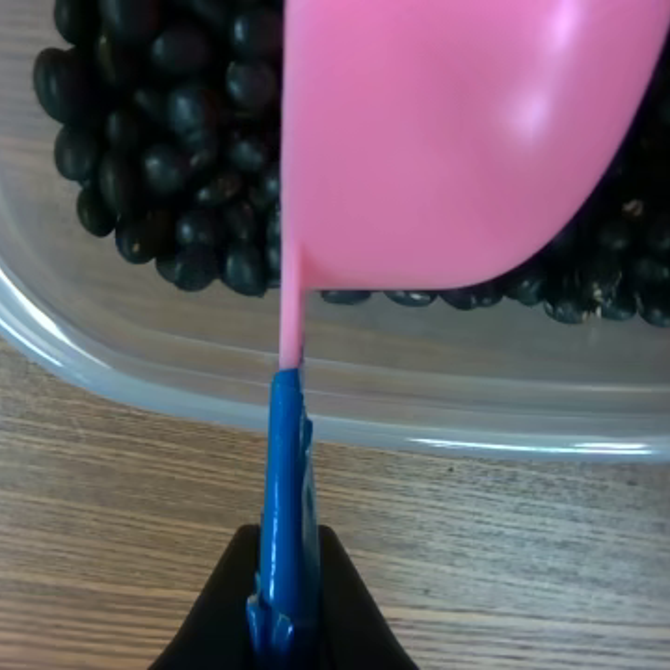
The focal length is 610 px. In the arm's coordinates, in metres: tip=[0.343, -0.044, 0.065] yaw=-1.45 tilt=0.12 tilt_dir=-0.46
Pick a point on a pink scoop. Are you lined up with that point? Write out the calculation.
Pink scoop: pixel (408, 220)
Where the gripper would land: (270, 372)
Error right in the picture ≈ 0.017 m
Error up in the picture ≈ 0.051 m
Picture right, in the arm's axes = (cos(yaw), sin(yaw)) = (cos(-1.45), sin(-1.45)) = (0.121, -0.993)
Picture up, in the arm's axes = (-sin(yaw), cos(yaw)) = (0.993, 0.121)
Move = error right * picture right + error up * picture up = 0.017 * (0.121, -0.993) + 0.051 * (0.993, 0.121) = (0.053, -0.011) m
Goal = tip + move = (0.343, -0.044) + (0.053, -0.011) = (0.396, -0.055) m
Distance to move = sqrt(0.053^2 + (-0.011)^2) = 0.054 m
Lined up (within 0.02 m)? 0.054 >= 0.02, so no
